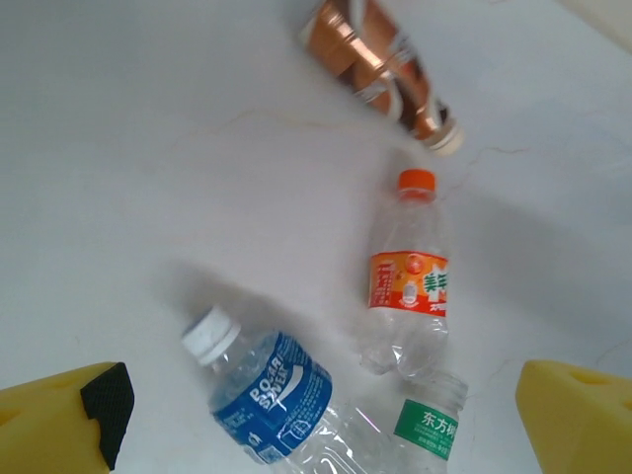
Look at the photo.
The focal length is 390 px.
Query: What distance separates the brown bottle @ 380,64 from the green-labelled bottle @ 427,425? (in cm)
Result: Straight line: 26.1cm.
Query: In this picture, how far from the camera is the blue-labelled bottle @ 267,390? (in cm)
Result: Estimated at 20.9cm.
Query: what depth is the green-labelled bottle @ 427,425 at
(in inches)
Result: Around 10.7in.
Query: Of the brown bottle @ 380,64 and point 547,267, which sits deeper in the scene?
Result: That's point 547,267.
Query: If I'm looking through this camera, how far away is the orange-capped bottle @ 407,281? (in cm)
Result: About 26.6cm.
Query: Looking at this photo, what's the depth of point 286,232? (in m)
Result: About 0.292m.
